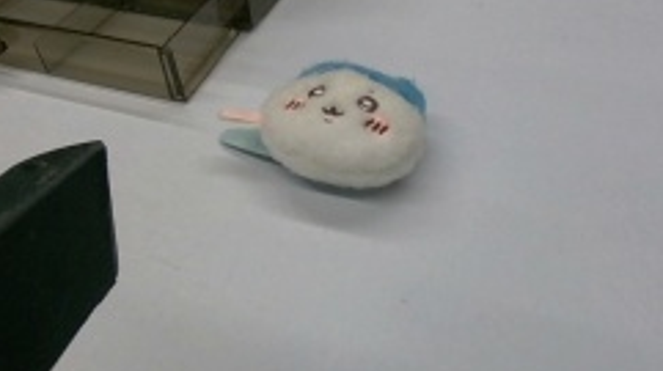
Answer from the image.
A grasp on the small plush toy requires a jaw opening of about six centimetres.
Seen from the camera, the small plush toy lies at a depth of twenty-two centimetres.
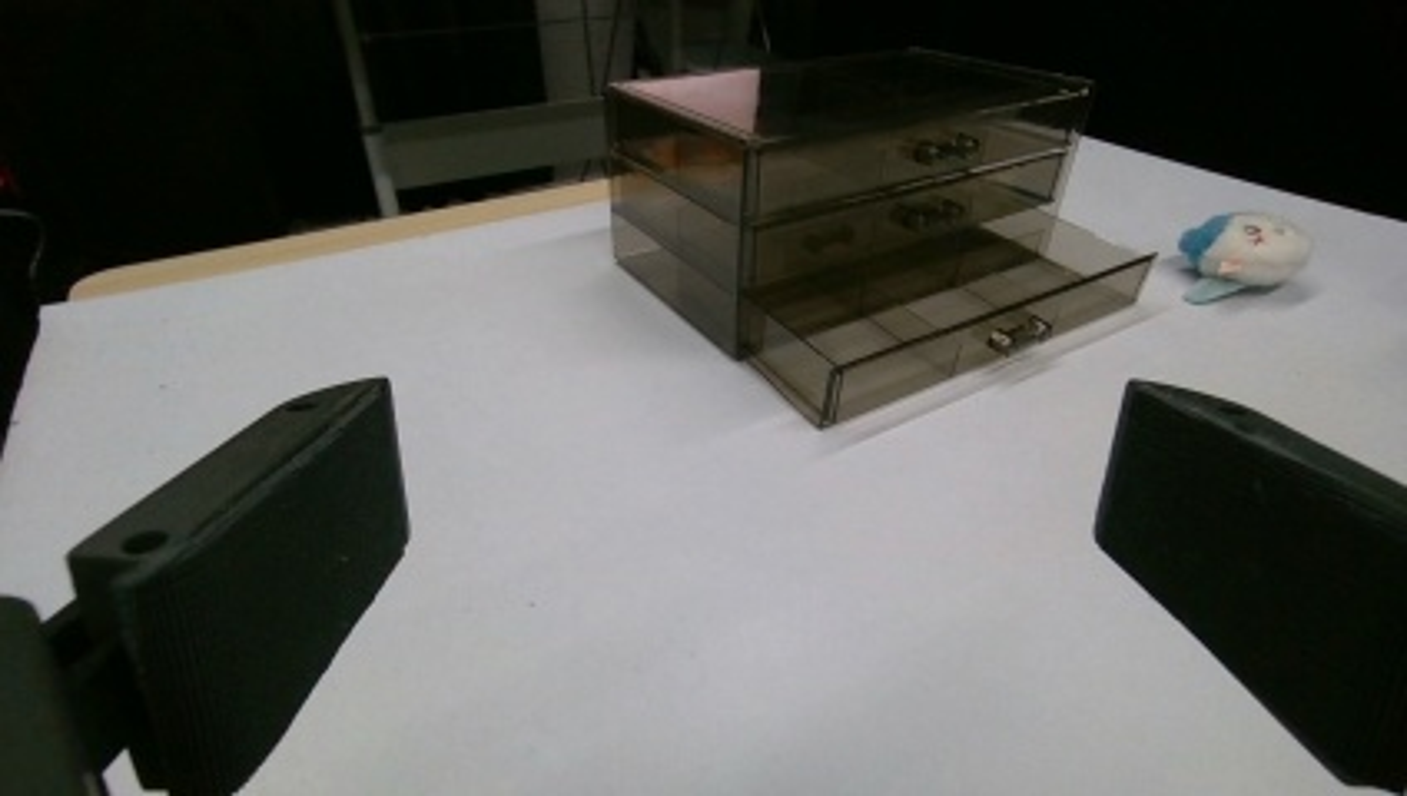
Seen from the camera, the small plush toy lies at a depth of forty centimetres.
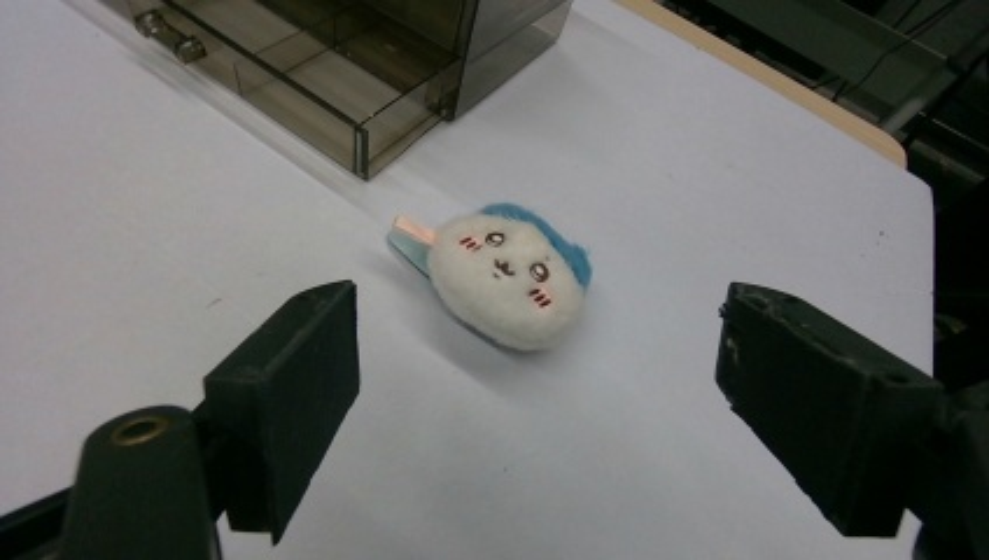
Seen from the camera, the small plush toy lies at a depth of eighteen centimetres.
